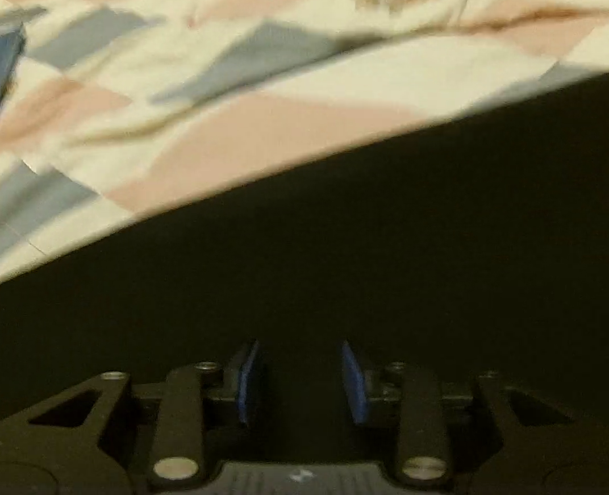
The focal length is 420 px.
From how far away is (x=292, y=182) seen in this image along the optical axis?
0.673 ft

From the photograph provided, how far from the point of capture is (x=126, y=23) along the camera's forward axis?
412mm

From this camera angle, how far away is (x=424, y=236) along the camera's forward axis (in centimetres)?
17.7

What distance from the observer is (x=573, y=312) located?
0.482 feet

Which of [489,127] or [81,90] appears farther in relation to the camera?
[81,90]

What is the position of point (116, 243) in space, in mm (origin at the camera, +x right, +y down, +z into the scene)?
(-102, -2, 215)

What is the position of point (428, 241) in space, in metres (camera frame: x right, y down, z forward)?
(0.053, -0.002, 0.176)

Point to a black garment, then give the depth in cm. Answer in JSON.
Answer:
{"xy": [424, 280], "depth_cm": 16.9}

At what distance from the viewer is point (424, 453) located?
0.212ft

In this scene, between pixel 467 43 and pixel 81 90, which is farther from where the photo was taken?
pixel 81 90

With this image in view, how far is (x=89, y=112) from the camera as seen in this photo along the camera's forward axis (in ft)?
1.121

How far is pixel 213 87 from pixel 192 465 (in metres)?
0.304

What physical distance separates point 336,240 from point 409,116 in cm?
11.0

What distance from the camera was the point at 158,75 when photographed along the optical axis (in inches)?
13.86

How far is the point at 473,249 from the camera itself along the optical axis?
17.0cm

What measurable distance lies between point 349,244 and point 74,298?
148 mm

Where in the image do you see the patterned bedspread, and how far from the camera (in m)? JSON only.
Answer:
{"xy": [253, 53], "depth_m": 0.329}

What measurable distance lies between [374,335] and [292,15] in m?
0.304

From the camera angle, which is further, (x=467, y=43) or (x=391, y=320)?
(x=467, y=43)
